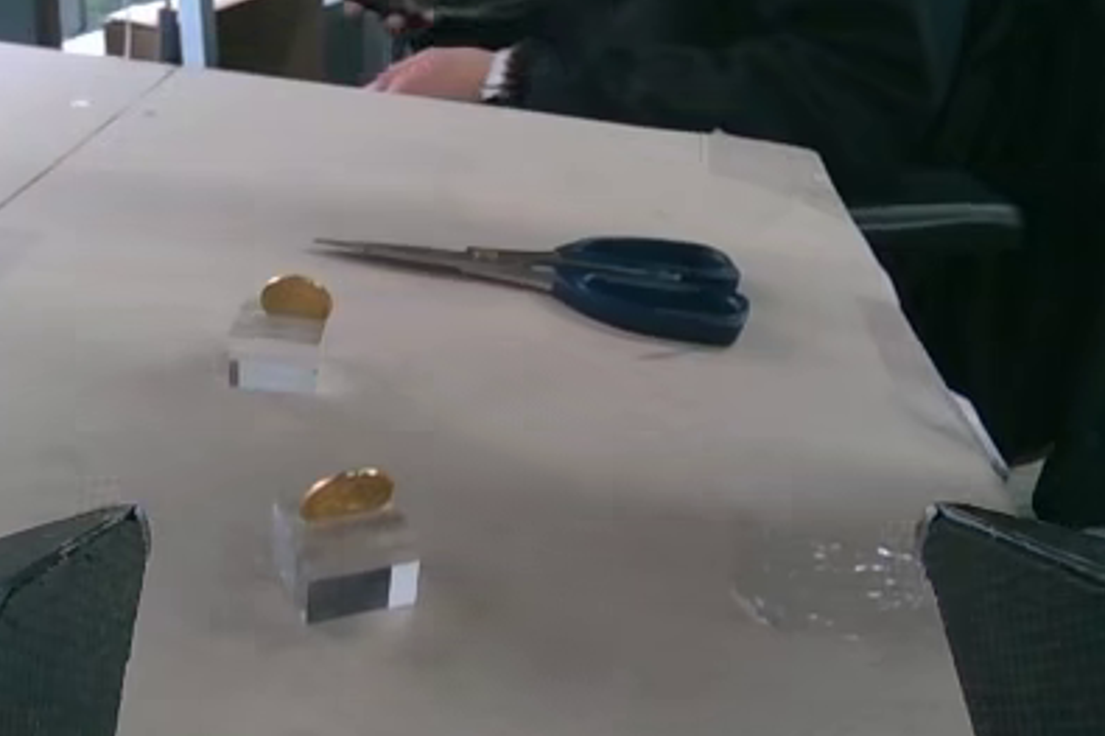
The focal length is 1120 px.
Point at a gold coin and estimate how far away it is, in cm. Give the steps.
Position in the image: (356, 491)
Edges: (301, 503), (392, 485)
Span in pixels = √((392 − 301)² + (503 − 485)²) = 93 px
Actual span ≈ 2.2 cm
Depth = focal length × actual span / span in pixels = 1120 × 2.2 / 93 = 26.5 cm
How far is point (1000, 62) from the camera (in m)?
0.797
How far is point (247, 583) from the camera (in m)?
0.272
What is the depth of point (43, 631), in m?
0.078
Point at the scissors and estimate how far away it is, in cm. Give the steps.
Position in the image: (653, 286)
Edges: (323, 240), (747, 301)
Span in pixels = √((747 − 323)² + (301 − 240)²) = 428 px
Actual span ≈ 16.7 cm
Depth = focal length × actual span / span in pixels = 1120 × 16.7 / 428 = 43.7 cm
